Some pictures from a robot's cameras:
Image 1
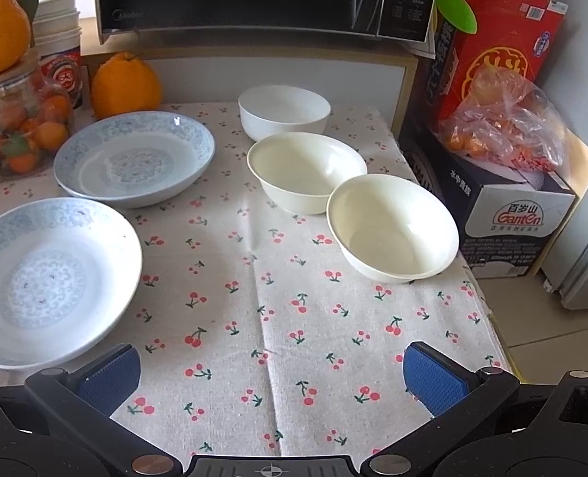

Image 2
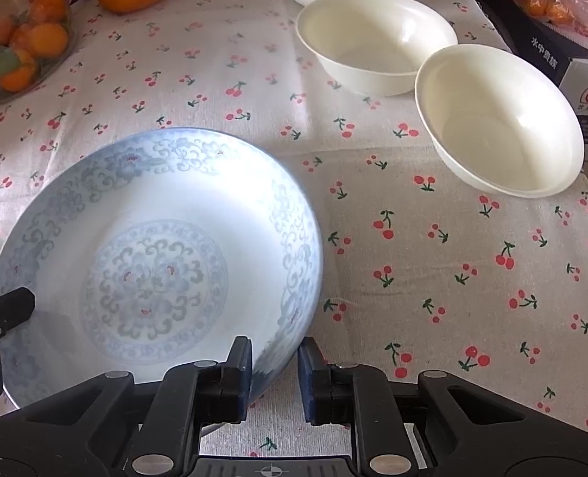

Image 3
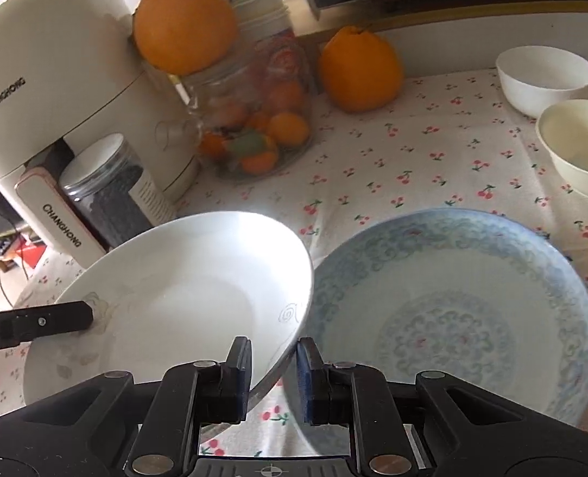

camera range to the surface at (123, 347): 190 mm
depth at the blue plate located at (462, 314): 225 mm
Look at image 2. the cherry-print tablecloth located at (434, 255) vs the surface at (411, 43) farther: the surface at (411, 43)
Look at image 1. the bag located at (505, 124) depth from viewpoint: 644 mm
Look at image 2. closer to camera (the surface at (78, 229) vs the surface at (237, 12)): the surface at (78, 229)
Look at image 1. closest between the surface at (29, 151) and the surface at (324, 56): the surface at (29, 151)
